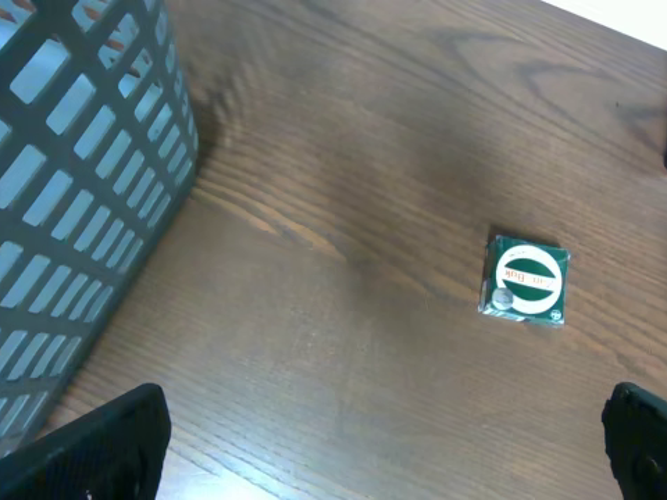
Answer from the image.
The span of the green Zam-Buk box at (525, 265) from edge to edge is 6 centimeters.
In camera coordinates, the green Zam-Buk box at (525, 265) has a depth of 37 centimeters.
